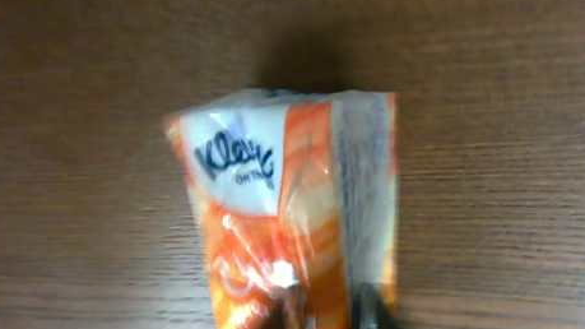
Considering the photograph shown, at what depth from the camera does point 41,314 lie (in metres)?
0.20

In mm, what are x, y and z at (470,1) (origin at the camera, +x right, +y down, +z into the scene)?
(44, -40, 97)

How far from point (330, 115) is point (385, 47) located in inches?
1.48

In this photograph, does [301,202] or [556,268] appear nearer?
[301,202]

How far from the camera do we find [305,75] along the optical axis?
0.391 ft

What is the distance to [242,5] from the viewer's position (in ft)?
0.40

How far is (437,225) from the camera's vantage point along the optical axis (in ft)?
0.38

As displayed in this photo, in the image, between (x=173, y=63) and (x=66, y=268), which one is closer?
(x=173, y=63)

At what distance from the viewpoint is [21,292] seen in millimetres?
200

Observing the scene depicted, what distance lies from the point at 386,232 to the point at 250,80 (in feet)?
0.20

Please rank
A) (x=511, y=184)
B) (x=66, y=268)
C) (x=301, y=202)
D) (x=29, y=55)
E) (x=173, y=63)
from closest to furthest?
1. (x=301, y=202)
2. (x=511, y=184)
3. (x=173, y=63)
4. (x=29, y=55)
5. (x=66, y=268)

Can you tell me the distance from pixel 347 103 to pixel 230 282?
48 mm

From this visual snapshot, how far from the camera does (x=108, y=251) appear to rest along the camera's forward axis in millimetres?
170

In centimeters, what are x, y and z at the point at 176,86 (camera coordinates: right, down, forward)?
(-3.7, -2.5, 13.8)

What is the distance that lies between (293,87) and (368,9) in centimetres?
3.0

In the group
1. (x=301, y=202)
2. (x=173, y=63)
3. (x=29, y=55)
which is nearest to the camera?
(x=301, y=202)

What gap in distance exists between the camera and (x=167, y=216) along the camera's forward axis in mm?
154

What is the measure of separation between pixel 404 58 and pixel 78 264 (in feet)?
0.51

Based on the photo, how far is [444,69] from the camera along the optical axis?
4.09 inches

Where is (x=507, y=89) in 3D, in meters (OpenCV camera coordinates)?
(0.054, -0.019, 0.099)

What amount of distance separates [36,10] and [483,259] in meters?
0.17

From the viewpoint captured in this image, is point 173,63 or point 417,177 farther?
point 173,63

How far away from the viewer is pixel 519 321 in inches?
4.46
